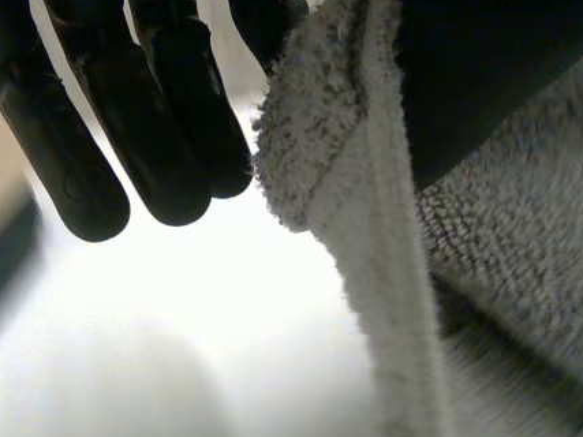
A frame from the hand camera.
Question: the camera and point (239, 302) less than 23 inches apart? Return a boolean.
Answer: True

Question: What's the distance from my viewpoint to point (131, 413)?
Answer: Approx. 10.4 inches

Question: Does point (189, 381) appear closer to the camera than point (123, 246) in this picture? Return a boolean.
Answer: True

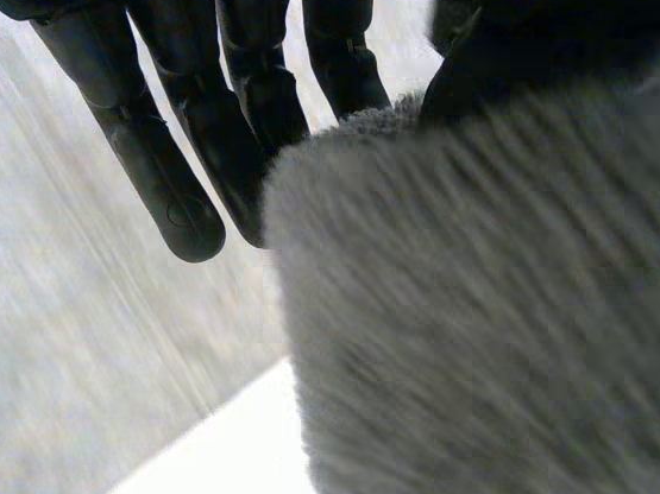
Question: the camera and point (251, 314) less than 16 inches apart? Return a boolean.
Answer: False

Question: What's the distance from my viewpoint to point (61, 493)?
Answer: Approx. 22.4 inches

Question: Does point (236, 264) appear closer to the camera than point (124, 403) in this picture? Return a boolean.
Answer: False

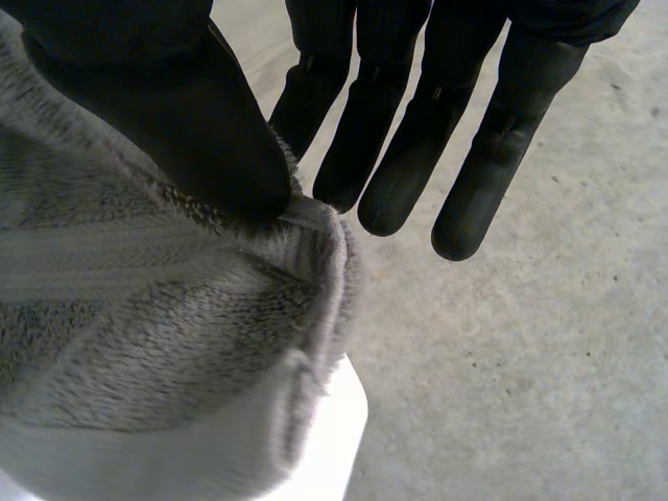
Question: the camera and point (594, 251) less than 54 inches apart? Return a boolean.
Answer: True

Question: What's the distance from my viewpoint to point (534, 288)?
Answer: Approx. 26.2 inches

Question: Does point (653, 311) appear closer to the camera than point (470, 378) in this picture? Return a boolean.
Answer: True

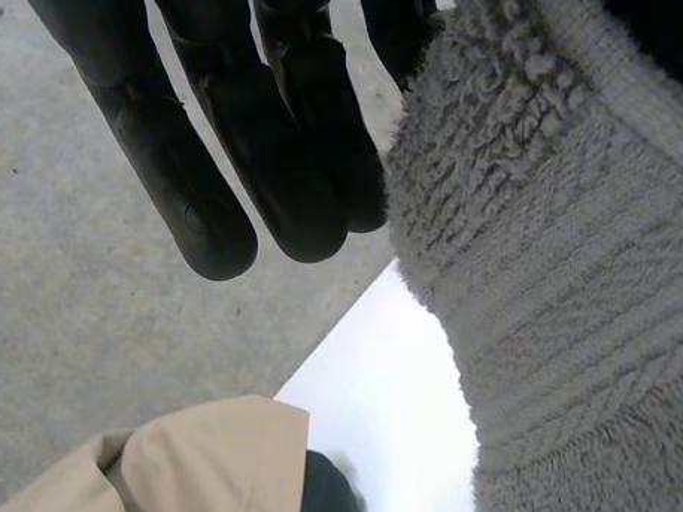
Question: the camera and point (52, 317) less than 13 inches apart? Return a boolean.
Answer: False

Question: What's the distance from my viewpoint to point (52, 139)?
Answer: Approx. 25.0 inches

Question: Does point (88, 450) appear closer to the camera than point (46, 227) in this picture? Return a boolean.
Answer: True

